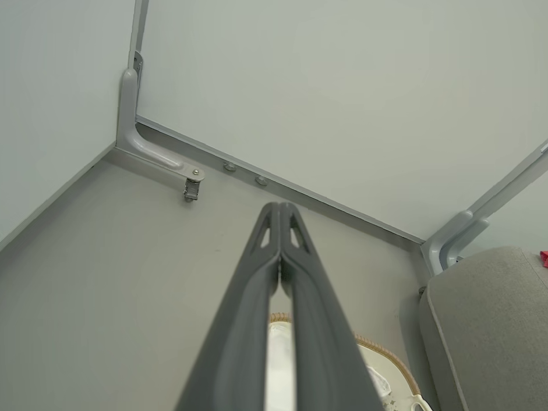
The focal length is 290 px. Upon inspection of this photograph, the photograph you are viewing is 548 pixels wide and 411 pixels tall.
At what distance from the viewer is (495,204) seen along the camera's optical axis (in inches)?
30.25

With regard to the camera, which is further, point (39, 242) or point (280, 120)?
point (280, 120)

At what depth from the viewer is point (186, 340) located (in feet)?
1.40

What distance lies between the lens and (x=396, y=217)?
0.84 metres

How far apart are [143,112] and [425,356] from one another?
0.87 metres

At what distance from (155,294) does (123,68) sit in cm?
41.0

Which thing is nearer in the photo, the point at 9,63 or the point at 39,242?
the point at 9,63

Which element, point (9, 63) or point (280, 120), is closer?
point (9, 63)

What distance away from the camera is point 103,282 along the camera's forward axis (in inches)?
16.38

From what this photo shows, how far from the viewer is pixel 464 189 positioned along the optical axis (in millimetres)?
762

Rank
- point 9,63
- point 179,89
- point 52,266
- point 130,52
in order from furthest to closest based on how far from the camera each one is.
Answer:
point 179,89 → point 130,52 → point 52,266 → point 9,63

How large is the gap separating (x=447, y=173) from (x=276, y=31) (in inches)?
21.23

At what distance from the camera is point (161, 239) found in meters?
0.51

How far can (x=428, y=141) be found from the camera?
690 millimetres

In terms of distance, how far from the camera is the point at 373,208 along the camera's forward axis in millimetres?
836

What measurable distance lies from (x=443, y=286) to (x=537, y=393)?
25.1cm

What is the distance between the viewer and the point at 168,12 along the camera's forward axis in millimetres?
556

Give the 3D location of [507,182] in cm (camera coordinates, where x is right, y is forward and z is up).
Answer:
(60.5, 73.3, 6.0)

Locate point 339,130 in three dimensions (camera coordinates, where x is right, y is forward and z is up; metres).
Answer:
(0.157, 0.698, 0.179)

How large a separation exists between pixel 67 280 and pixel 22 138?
199 mm

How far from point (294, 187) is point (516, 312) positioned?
0.55 meters

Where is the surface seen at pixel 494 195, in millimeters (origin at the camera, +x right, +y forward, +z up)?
(590, 757, 28)

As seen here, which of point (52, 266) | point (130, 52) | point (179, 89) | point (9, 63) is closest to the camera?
point (9, 63)
